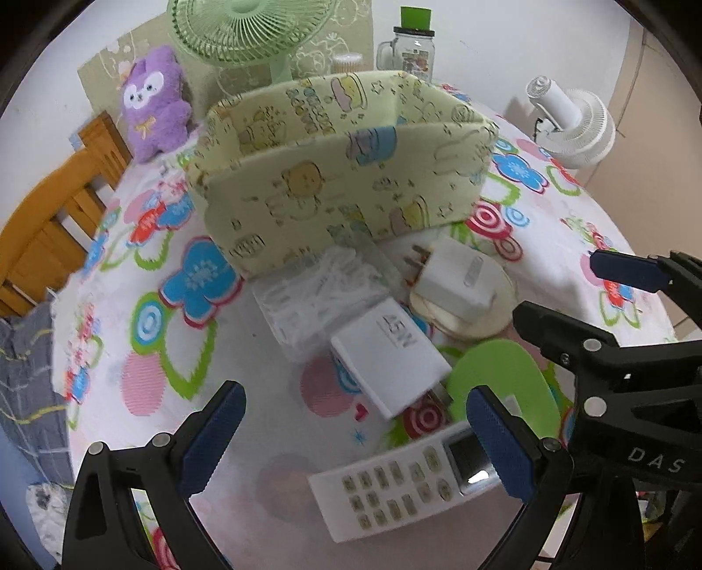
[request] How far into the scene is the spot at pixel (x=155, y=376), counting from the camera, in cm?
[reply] 16.4
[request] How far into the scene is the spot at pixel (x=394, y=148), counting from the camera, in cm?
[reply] 12.7
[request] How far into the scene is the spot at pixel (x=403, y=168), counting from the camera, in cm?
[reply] 14.2
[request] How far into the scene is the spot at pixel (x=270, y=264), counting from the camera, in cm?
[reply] 18.4
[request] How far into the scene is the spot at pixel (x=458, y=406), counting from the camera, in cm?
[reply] 14.4
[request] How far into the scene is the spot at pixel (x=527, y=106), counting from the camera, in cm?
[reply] 55.0
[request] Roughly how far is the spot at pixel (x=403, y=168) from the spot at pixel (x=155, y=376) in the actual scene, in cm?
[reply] 23.0
